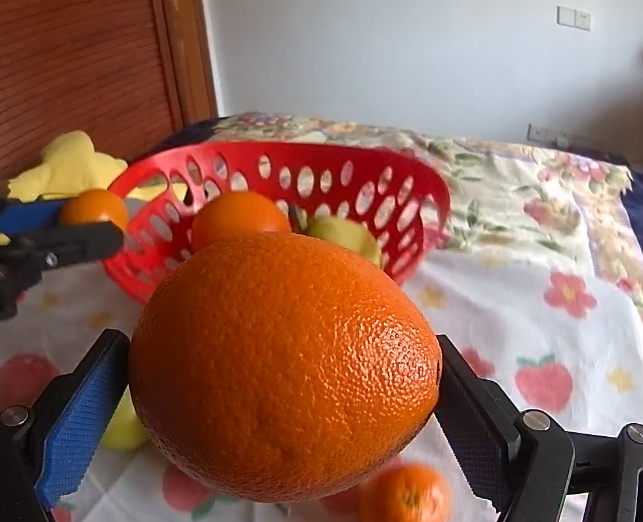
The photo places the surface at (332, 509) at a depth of 192 mm.
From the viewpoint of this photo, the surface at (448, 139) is 1170 mm away.
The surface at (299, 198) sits 366 mm from the camera.
